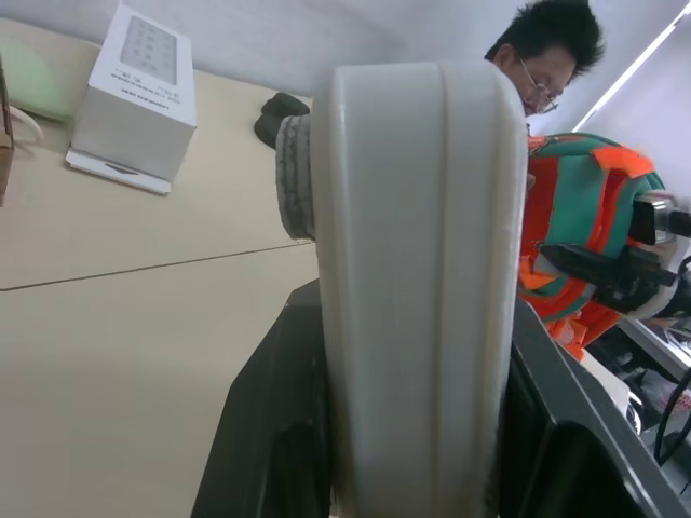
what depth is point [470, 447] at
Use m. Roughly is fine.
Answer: The depth is 0.06 meters.
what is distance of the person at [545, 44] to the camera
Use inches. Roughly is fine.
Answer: 34 inches.
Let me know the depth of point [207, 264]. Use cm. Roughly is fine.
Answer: Approximately 33 centimeters.
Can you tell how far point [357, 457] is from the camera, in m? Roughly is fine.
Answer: It's about 0.06 meters away.
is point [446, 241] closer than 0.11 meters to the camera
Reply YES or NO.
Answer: YES
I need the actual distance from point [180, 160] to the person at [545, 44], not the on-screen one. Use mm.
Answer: Looks like 815 millimeters.
